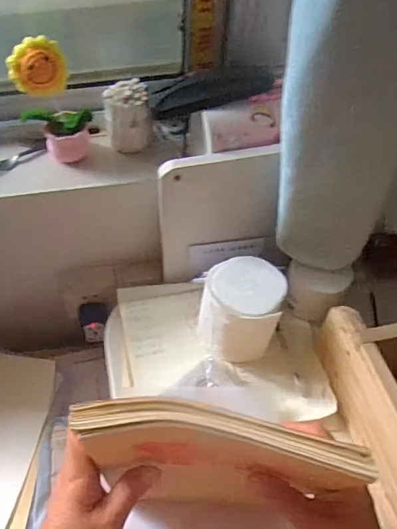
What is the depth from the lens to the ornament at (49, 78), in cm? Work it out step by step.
Opposite edges: (21, 40), (79, 162)
True size across the view ≈ 16.8 cm
Apparent size = √((79 - 21)² + (162 - 40)²) = 135 px
Focal length ≈ 460 px
Distance from the camera = focal length · true size / apparent size = 460 · 16.8 / 135 = 57.2 cm
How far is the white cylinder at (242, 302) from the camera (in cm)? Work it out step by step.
Opposite edges: (242, 255), (242, 362)
True size across the view ≈ 13.3 cm
Apparent size = 362 - 255 = 107 px
Distance from the camera = focal length · true size / apparent size = 460 · 13.3 / 107 = 57.2 cm
